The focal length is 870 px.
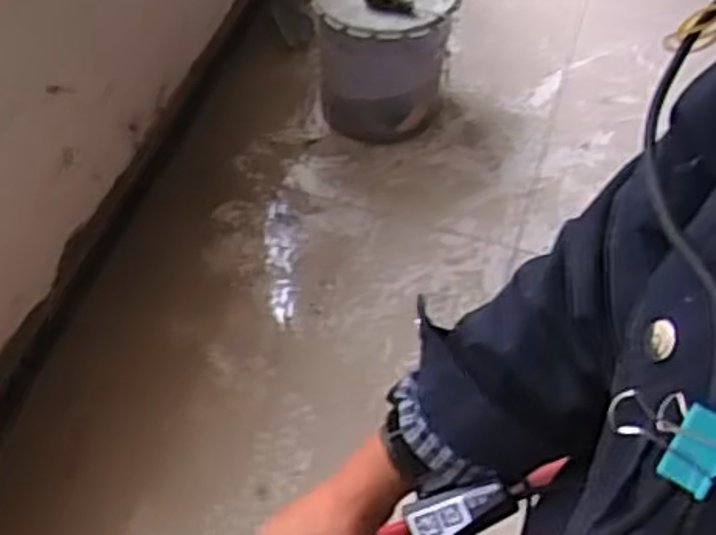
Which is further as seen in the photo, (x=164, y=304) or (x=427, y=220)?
(x=427, y=220)

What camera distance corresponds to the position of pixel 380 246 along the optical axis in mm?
1774

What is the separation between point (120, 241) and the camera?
1639mm

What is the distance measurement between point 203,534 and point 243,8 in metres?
1.23

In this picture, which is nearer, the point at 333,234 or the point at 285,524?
the point at 285,524

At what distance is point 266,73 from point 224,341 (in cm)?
70.9

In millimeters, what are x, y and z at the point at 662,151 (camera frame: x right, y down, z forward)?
(121, -47, 360)

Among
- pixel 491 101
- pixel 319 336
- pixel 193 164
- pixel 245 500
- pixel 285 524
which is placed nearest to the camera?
pixel 285 524

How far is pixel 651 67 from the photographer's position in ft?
6.83

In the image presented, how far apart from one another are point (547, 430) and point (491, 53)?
1.71 meters

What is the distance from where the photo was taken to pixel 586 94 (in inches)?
80.70

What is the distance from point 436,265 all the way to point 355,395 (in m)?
0.34

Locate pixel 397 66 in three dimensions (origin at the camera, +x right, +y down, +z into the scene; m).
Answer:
(0.078, -0.408, 1.762)

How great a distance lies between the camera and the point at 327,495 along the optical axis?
0.60 meters

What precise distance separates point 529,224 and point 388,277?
1.011ft

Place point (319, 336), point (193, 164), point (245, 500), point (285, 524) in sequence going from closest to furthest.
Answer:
point (285, 524), point (245, 500), point (319, 336), point (193, 164)

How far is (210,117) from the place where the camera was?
1.86 m

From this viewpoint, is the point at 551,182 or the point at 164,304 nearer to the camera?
the point at 164,304

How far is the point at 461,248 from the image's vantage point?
5.766 ft

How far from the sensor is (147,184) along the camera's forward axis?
5.581 ft

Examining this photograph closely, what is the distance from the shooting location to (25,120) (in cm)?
135.3

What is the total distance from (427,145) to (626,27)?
0.63 metres

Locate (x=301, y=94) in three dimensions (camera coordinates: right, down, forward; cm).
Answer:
(-13.4, -40.4, 200.8)
